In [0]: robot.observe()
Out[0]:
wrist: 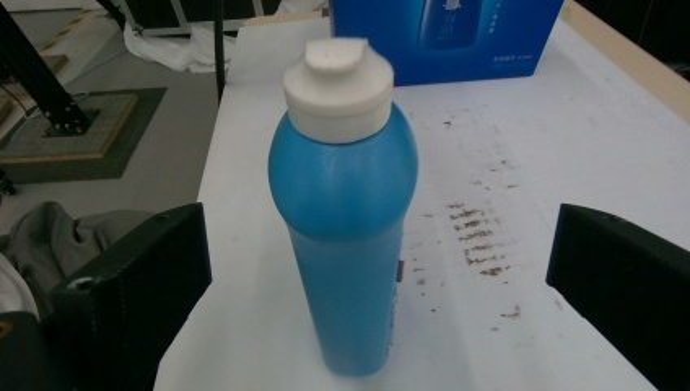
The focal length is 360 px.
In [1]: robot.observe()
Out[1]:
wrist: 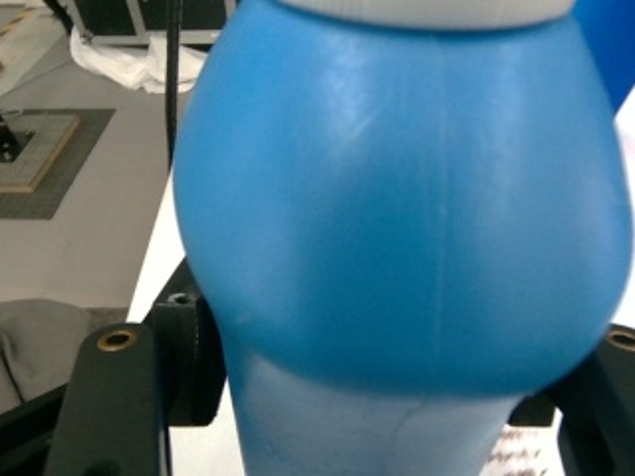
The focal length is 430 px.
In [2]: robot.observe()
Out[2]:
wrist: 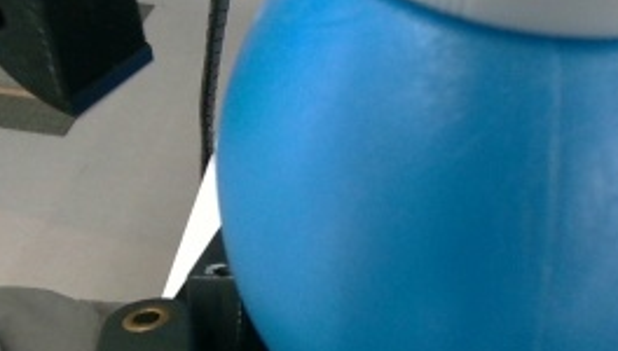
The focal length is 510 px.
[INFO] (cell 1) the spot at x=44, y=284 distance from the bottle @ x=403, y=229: 1305 mm
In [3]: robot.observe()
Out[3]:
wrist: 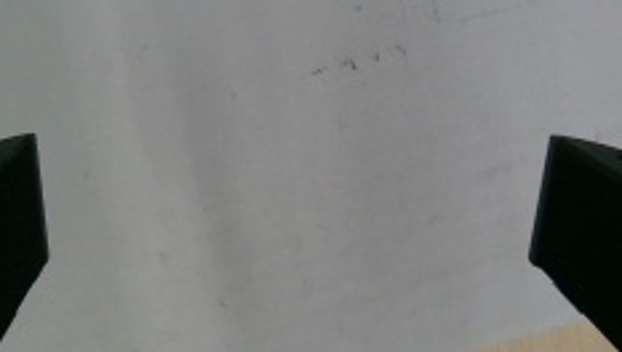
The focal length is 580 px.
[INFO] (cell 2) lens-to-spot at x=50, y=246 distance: 1162 mm
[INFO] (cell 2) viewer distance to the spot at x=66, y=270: 1126 mm
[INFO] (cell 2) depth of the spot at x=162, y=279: 1102 mm
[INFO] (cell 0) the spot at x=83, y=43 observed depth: 2025 mm
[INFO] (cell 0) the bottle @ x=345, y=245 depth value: 112 mm
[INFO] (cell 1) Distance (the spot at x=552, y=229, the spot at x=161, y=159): 1530 mm
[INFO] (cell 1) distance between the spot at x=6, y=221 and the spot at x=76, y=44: 1001 mm
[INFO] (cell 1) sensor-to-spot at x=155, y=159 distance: 1448 mm
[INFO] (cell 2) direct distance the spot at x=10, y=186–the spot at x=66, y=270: 291 mm
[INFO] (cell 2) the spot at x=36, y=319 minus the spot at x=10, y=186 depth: -847 mm
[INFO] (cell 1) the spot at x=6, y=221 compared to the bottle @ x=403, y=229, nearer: the bottle @ x=403, y=229
